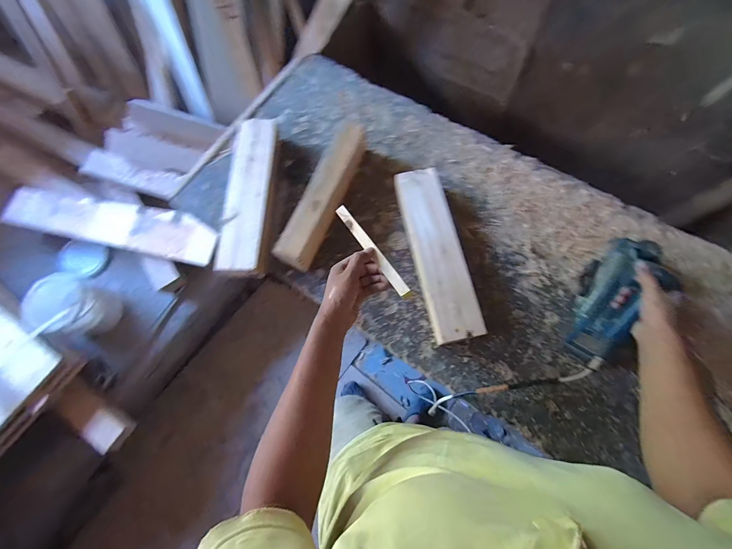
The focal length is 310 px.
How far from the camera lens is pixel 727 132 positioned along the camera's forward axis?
804mm

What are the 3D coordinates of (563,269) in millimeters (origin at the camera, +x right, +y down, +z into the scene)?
(444, -11, 698)

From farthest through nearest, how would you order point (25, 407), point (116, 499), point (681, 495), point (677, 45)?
point (116, 499)
point (25, 407)
point (677, 45)
point (681, 495)

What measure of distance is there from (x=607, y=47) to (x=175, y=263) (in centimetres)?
149.8

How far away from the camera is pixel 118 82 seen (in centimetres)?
145.5

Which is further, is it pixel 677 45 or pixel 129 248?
pixel 129 248

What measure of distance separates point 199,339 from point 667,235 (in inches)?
63.59

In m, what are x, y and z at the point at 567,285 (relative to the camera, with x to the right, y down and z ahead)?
(0.443, 0.025, 0.682)

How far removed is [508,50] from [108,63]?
167.0cm

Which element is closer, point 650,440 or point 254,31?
point 650,440

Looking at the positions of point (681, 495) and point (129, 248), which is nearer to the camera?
point (681, 495)

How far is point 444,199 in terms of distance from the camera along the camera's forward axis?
0.694 meters

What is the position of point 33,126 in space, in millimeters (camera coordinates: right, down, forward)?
(-1516, -676, 1412)

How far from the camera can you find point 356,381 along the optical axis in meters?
1.412

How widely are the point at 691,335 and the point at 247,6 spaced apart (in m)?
1.550

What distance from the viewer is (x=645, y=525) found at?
20.2 centimetres

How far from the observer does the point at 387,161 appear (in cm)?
81.1

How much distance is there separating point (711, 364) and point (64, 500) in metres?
2.110

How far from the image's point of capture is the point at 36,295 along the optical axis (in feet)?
3.455

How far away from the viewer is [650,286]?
0.509m

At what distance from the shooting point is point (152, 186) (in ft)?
4.043

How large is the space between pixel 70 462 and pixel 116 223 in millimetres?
993

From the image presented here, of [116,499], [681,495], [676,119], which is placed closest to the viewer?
[681,495]
